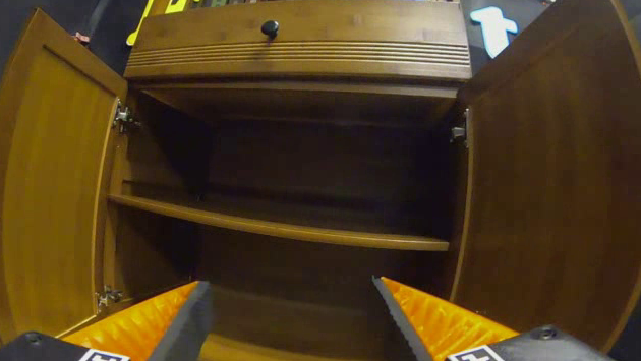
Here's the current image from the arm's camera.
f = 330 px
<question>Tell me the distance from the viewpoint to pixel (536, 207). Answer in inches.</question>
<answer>8.9 inches.</answer>
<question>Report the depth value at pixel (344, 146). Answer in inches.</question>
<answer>32.1 inches.</answer>
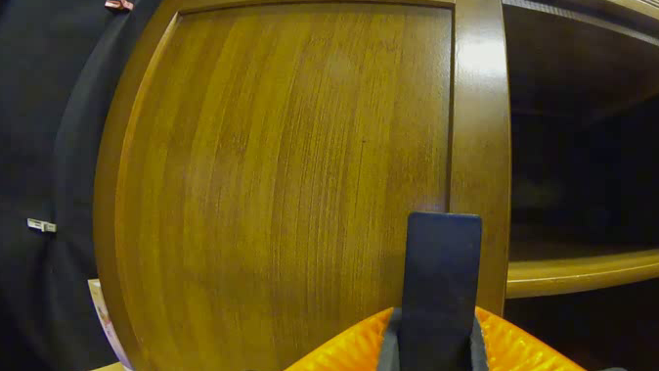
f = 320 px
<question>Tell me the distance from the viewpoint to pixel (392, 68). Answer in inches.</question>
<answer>6.2 inches.</answer>
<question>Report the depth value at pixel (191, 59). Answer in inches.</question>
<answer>7.5 inches.</answer>
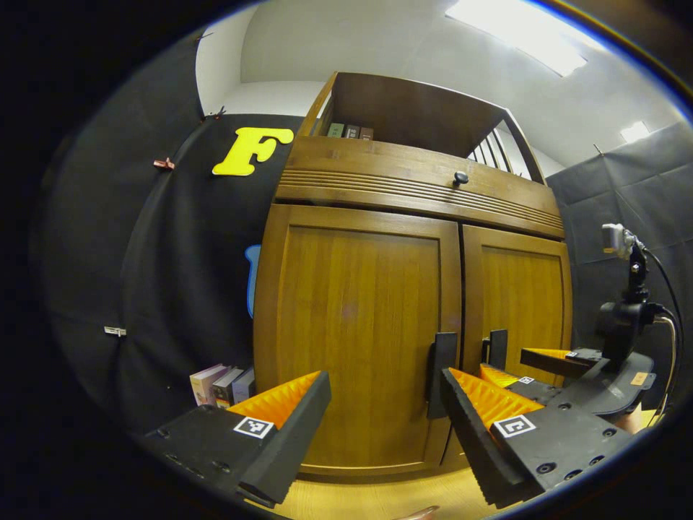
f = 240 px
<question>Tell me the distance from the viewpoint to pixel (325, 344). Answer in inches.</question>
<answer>11.0 inches.</answer>
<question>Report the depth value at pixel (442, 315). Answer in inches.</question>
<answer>11.3 inches.</answer>
